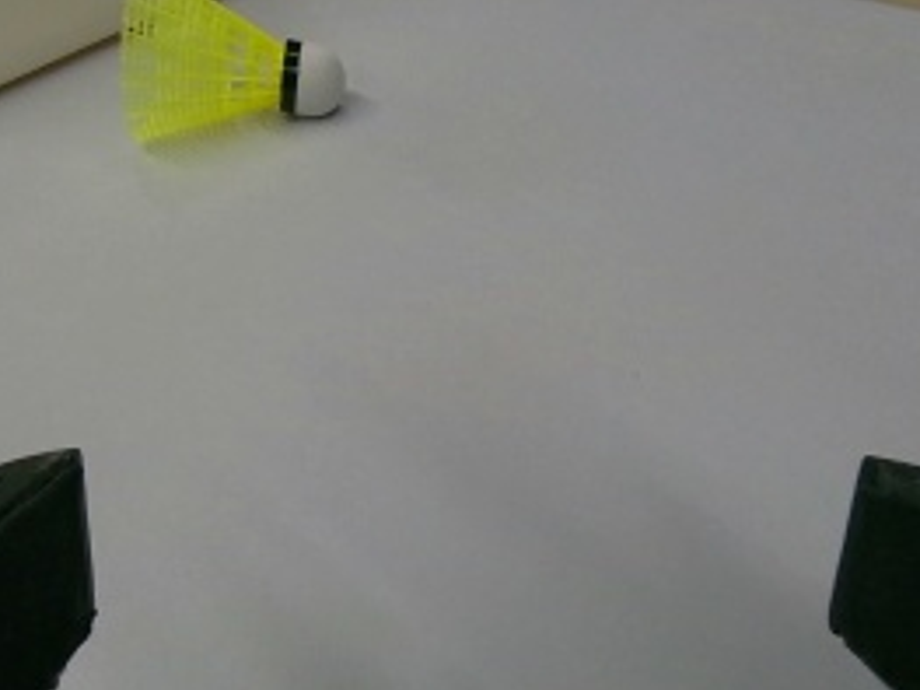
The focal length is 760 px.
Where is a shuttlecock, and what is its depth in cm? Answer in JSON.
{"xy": [222, 68], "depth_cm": 28.9}
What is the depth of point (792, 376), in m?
0.19
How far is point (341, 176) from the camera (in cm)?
27.5
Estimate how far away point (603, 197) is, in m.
0.25
